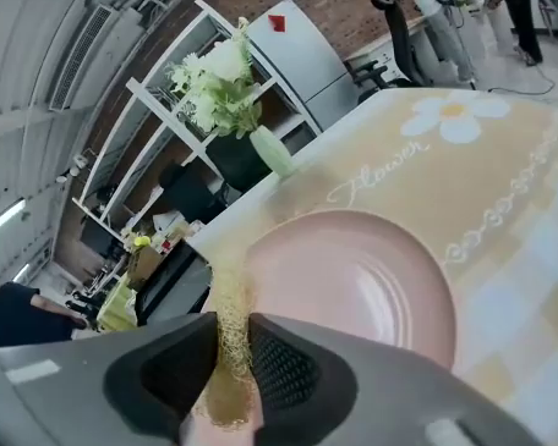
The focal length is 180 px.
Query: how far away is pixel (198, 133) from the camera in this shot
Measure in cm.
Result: 178
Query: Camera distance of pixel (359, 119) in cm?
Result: 39
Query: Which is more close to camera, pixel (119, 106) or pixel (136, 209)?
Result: pixel (119, 106)
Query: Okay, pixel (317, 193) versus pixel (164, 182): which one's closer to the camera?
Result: pixel (317, 193)
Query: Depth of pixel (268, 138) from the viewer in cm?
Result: 37
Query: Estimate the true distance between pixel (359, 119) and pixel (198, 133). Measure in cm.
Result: 189
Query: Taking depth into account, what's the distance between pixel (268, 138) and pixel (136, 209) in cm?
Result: 310
